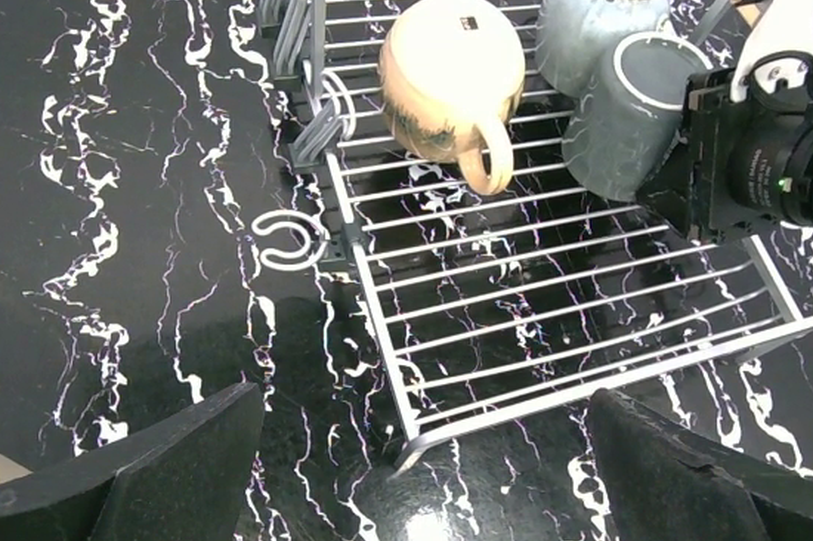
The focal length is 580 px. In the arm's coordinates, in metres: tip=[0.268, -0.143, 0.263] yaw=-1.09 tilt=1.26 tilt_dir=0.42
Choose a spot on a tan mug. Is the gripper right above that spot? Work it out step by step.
Tan mug: at (448, 70)
Spot straight below the gripper: (357, 501)
Offset right in the picture ≈ 0.034 m
Offset up in the picture ≈ 0.249 m
Picture right, in the arm's axes = (cos(yaw), sin(yaw)) = (cos(-1.09), sin(-1.09)) = (0.462, -0.887)
Picture up, in the arm's axes = (-sin(yaw), cos(yaw)) = (0.887, 0.462)
Move = offset right * picture right + offset up * picture up = 0.034 * (0.462, -0.887) + 0.249 * (0.887, 0.462) = (0.237, 0.085) m
Goal = tip + move = (0.268, -0.143) + (0.237, 0.085) = (0.505, -0.058) m
Distance to move = sqrt(0.237^2 + 0.085^2) = 0.252 m
Lined up (within 0.02 m)? 0.252 >= 0.02, so no
